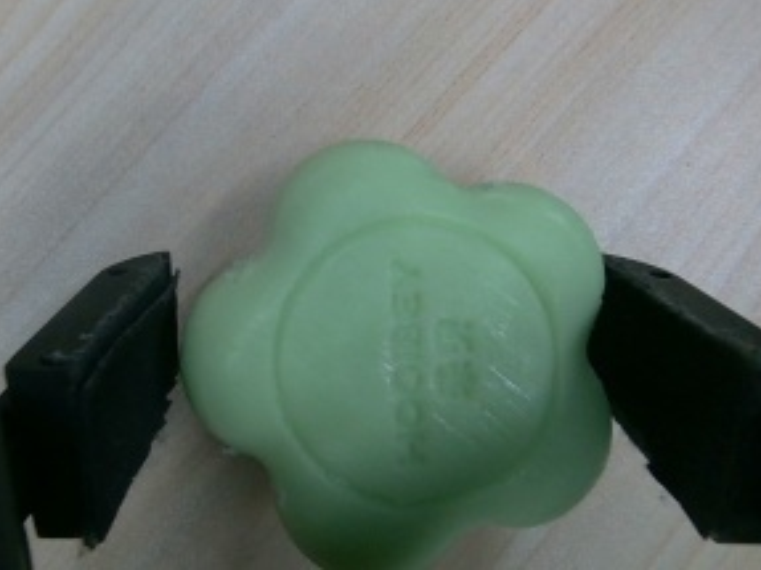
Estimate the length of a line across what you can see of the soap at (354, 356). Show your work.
Physical span ≈ 5.4 cm
Edges: (183, 362), (583, 348)
Span in the image = √((583 - 183)² + (362 - 348)²) = 400 px
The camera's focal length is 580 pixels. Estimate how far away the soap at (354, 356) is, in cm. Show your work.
Distance = focal length · physical span / span in the image = 580 · 5.4 / 400 = 7.8 cm
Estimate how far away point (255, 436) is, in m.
0.07
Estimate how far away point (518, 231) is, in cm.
7.5
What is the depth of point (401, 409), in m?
0.07
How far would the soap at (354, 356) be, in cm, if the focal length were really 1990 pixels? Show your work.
Distance = focal length · physical span / span in the image = 1990 · 5.4 / 400 = 26.9 cm
